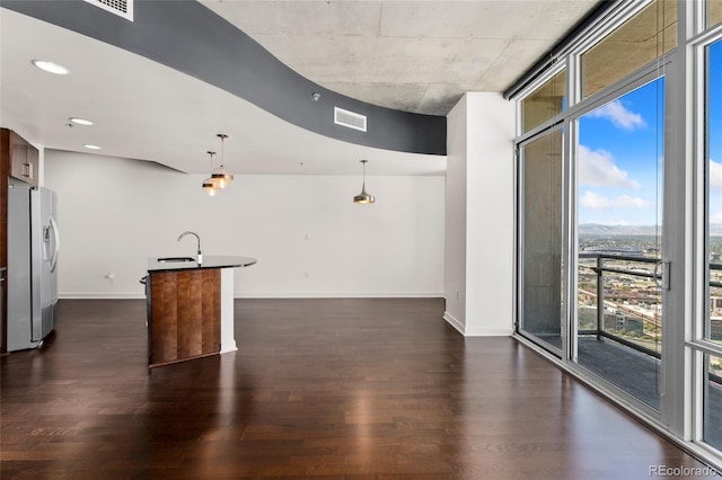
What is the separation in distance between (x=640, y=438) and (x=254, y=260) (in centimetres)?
362

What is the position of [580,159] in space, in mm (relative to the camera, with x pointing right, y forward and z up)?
(1995, 3459, 733)

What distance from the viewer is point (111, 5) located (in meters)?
2.26

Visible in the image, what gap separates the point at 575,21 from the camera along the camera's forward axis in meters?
3.12

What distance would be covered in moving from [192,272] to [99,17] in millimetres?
2330

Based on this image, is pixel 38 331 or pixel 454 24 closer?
pixel 454 24

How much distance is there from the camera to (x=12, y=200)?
4059 millimetres

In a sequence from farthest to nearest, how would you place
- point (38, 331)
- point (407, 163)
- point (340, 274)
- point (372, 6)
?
point (340, 274), point (407, 163), point (38, 331), point (372, 6)

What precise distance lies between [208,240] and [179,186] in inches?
45.0

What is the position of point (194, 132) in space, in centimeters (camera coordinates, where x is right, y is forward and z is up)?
(-189, 432, 122)

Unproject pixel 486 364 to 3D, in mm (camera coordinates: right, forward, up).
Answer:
(1226, 3709, -1215)

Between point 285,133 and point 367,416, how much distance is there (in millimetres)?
3150

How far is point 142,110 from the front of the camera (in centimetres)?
354

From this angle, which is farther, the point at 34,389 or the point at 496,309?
the point at 496,309

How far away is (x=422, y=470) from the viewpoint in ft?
6.76

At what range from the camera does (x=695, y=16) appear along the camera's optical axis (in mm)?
2219

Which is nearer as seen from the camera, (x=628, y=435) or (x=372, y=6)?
(x=628, y=435)

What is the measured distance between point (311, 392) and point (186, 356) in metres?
1.58

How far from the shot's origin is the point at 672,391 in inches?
92.2

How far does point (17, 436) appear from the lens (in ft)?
7.83

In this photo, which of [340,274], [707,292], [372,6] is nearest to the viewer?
[707,292]

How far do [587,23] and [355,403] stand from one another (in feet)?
11.6

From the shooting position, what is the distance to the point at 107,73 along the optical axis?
2.70 meters
